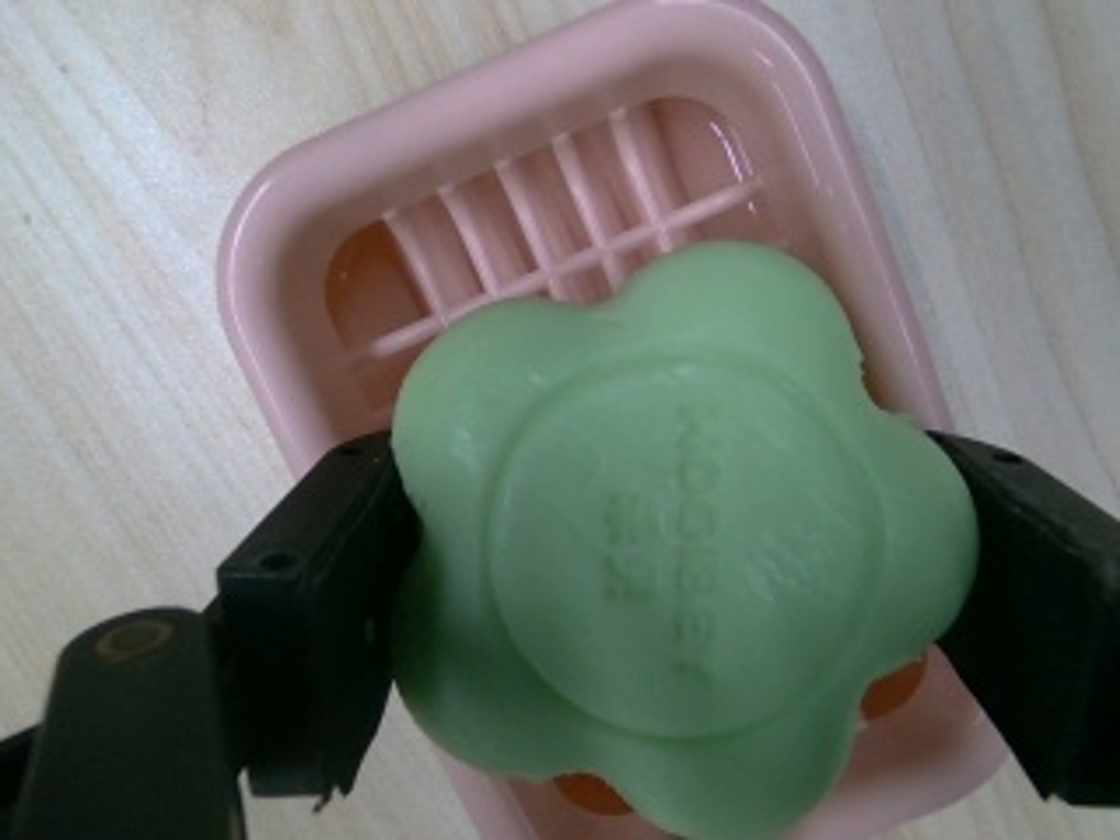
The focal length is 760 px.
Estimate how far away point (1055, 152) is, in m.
0.126
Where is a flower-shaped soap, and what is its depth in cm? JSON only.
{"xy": [701, 540], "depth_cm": 6.9}
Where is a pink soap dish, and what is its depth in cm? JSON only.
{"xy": [638, 138], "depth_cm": 11.4}
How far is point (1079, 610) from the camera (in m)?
0.067
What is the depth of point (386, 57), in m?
0.124
